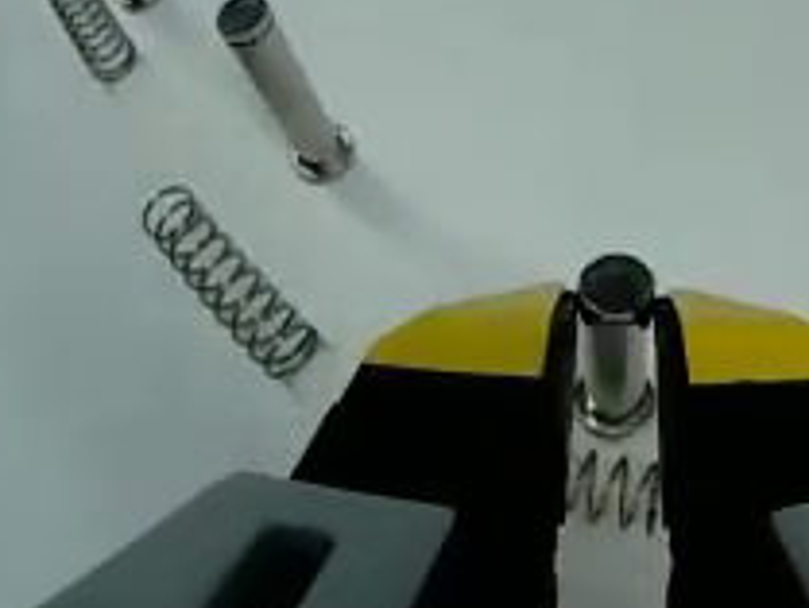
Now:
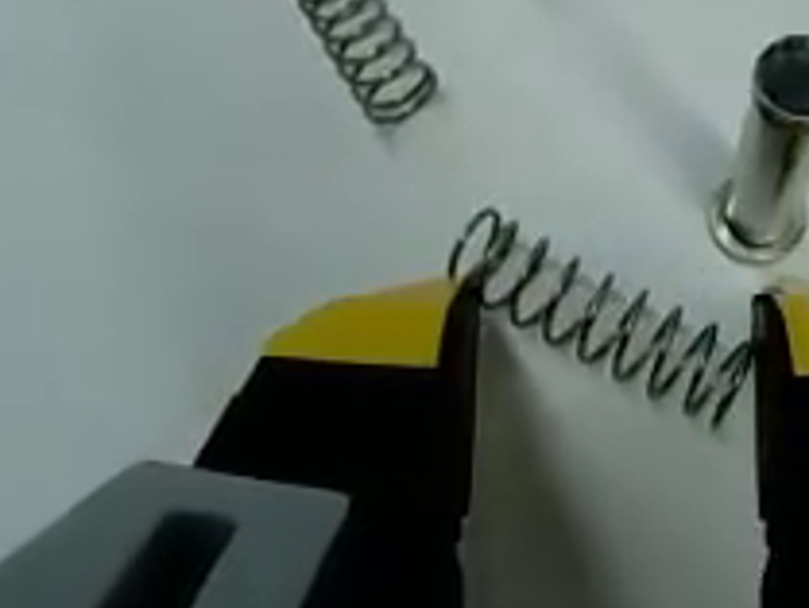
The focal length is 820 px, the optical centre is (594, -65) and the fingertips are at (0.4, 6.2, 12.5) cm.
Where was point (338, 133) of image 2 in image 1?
[239, 386]
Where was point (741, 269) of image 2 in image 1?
[606, 439]
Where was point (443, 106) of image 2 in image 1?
[327, 354]
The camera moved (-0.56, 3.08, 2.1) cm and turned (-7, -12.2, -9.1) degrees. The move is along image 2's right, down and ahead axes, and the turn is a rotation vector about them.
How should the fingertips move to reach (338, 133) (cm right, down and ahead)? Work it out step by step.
In image 1: (239, 386)
Lens distortion: too large to triangulate
Estimated depth ≈ 15.2 cm
Right of the camera ≈ -5.0 cm
Down from the camera ≈ 3.9 cm
From the fingertips = (right, down, depth) - fingertips = (-5.0, 3.9, 15.2) - (0.4, 6.2, 12.5) = (-5.4, -2.3, 2.7) cm
Would closing now pinch that exact spot? no
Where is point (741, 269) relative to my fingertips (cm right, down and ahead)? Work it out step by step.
In image 1: (606, 439)
Lens distortion: too large to triangulate
Estimated depth ≈ 13.1 cm
Right of the camera ≈ 2.5 cm
Down from the camera ≈ 5.7 cm
From the fingertips = (right, down, depth) - fingertips = (2.5, 5.7, 13.1) - (0.4, 6.2, 12.5) = (2.1, -0.5, 0.6) cm
Would closing now pinch that exact spot? maybe
